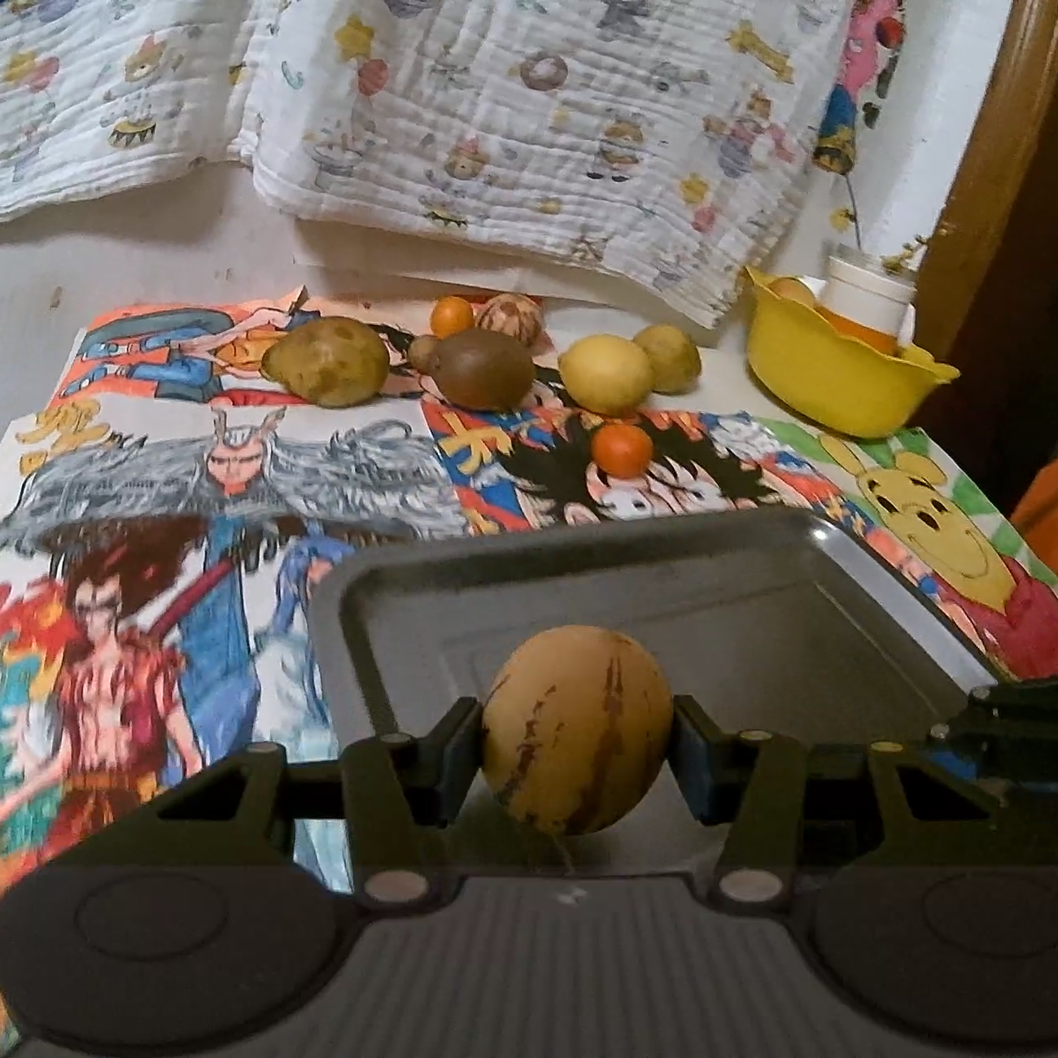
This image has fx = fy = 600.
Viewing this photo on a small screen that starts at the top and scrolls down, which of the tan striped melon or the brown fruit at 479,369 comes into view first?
the brown fruit
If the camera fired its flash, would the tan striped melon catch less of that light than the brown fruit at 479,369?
no
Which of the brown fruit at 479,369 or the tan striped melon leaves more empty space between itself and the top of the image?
the tan striped melon
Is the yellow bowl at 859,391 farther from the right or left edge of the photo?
left
